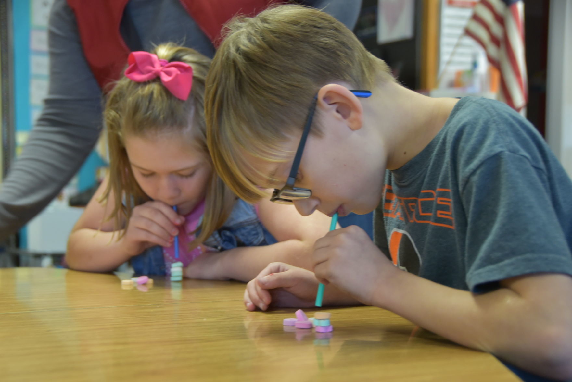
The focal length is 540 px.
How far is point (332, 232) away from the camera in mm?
810

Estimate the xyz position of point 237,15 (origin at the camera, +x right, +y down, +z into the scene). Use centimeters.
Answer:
(-11, -41, 127)

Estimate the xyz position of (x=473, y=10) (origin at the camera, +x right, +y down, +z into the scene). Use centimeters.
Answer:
(113, -109, 326)

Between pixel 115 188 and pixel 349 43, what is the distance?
2.66 feet

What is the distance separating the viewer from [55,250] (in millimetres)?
3723

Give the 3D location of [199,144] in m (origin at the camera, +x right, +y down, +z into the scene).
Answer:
(-0.20, -0.11, 1.25)

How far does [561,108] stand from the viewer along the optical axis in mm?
3131

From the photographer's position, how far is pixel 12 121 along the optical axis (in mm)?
2986

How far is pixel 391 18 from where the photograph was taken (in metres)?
3.57

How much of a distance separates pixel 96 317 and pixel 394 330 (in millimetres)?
443

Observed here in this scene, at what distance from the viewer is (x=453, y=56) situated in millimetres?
3434

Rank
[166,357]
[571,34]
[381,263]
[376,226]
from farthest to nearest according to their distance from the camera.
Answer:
1. [571,34]
2. [376,226]
3. [381,263]
4. [166,357]

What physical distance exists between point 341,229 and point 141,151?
2.05 ft

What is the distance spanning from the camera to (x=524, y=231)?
0.61 metres

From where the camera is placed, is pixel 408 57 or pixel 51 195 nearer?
pixel 51 195

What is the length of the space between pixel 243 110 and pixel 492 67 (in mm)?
2766

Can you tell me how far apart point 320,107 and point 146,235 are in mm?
731

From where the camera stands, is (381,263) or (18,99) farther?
(18,99)

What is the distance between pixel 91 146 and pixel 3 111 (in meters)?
1.60

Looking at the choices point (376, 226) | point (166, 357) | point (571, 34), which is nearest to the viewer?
point (166, 357)

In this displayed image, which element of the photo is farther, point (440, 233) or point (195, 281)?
point (195, 281)

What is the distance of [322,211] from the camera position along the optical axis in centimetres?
87

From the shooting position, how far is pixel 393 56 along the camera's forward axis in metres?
3.60
